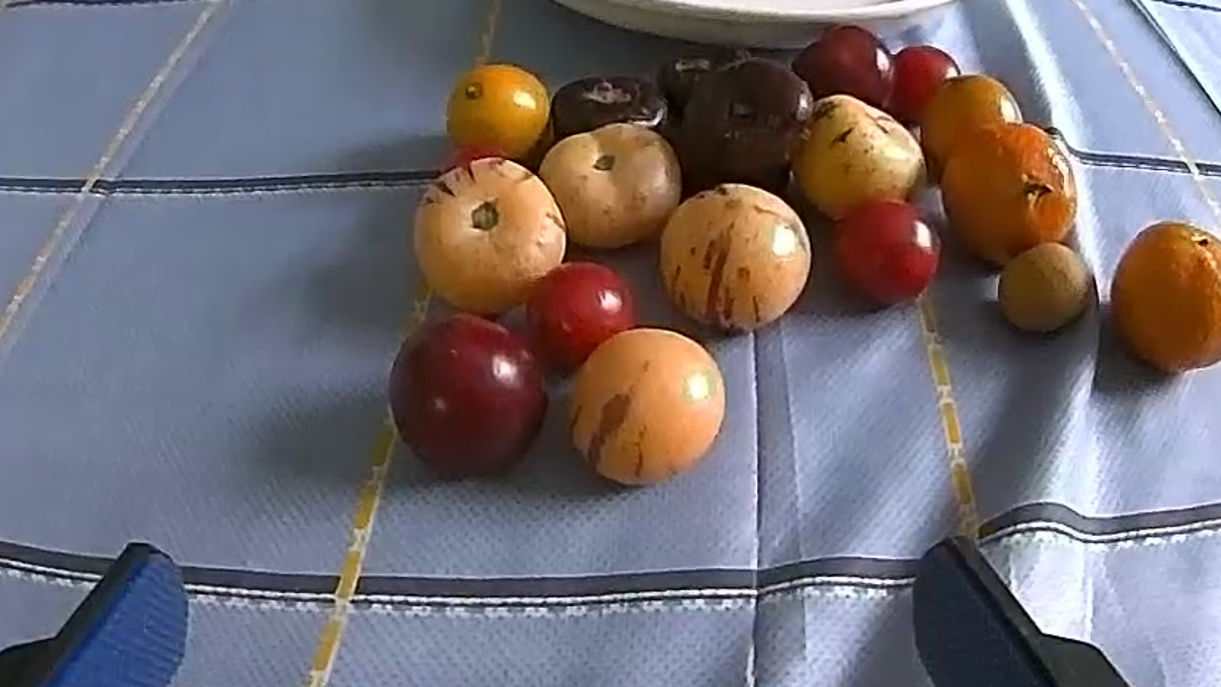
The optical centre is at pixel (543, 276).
> Could you estimate the x, y, z coordinates of the dark red apple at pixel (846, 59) relative to the camera? I'd like them in centimetres, and the axes are x right, y forward, z up.
10.9, 31.6, 8.7
